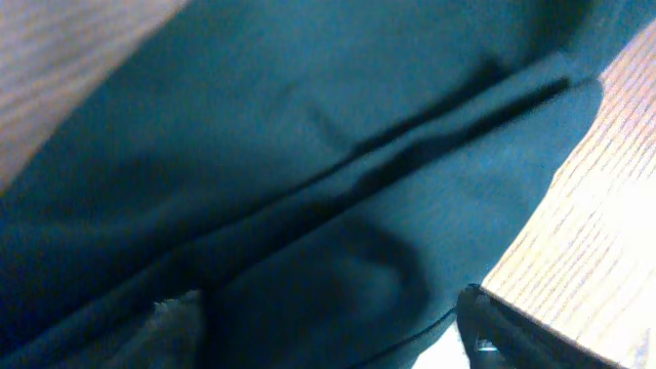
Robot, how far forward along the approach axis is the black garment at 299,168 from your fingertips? Still 63 mm.
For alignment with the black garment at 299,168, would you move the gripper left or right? Confirmed: left.
